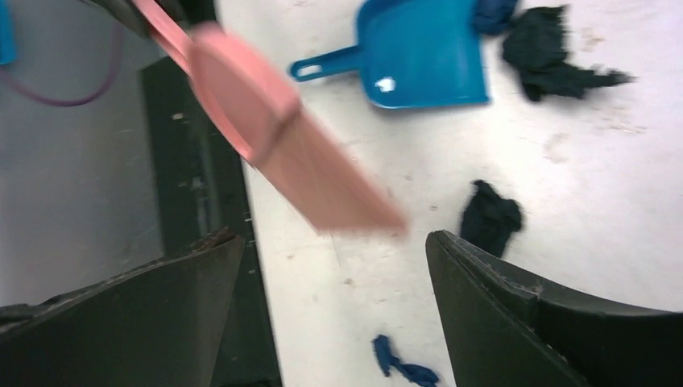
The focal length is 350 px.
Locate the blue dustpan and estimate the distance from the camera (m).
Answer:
(422, 53), 0.334 m

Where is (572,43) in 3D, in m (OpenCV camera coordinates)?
(0.196, -0.126, 0.290)

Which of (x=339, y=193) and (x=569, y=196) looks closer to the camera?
(x=339, y=193)

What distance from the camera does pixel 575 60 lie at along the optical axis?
0.945 feet

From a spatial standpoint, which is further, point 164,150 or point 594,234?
point 164,150

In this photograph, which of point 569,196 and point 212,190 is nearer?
point 569,196

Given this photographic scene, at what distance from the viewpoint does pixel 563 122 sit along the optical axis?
0.945ft

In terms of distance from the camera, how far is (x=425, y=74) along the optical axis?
33.2cm

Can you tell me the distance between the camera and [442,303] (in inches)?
5.03

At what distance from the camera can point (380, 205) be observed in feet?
0.459

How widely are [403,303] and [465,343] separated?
0.229 meters

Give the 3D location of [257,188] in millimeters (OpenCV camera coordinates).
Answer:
(-92, -5, 395)

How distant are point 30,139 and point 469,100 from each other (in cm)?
67.6

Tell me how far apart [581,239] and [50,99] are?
2.429 feet

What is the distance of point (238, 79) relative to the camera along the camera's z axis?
0.128m

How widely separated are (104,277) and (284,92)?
49.4 centimetres

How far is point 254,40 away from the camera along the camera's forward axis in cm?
41.3

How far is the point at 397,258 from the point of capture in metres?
0.331
